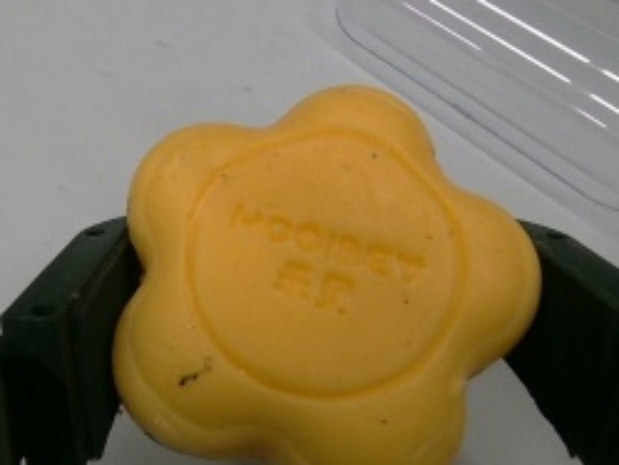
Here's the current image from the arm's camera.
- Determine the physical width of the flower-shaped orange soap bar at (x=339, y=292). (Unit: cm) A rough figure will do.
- 5 centimetres.
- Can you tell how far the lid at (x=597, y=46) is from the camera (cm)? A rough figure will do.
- 19 centimetres.
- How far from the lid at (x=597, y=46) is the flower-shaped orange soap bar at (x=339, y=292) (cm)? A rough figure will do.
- 18 centimetres.
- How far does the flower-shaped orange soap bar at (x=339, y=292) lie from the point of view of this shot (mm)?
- 64 millimetres.
